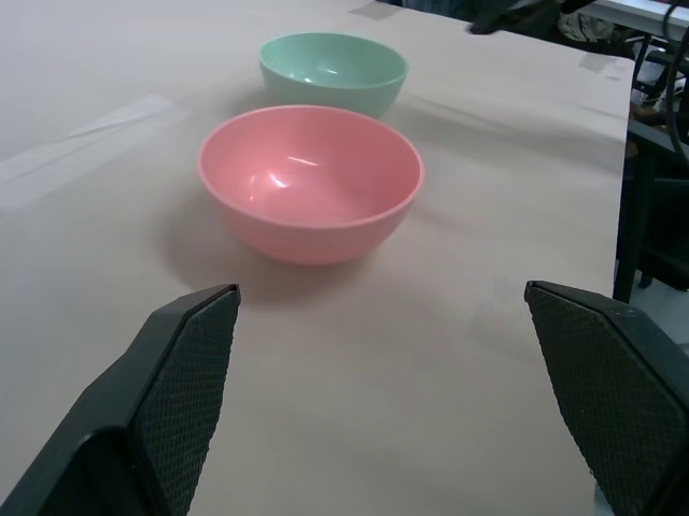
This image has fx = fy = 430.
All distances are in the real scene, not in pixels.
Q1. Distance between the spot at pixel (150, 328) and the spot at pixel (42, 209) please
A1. Best guess: 277 millimeters.

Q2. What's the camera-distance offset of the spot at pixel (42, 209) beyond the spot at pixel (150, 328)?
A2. Close to 212 millimeters.

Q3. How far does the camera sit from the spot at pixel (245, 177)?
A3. 298 millimeters or so.

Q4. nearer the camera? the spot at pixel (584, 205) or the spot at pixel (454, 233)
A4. Pretty sure it's the spot at pixel (454, 233).

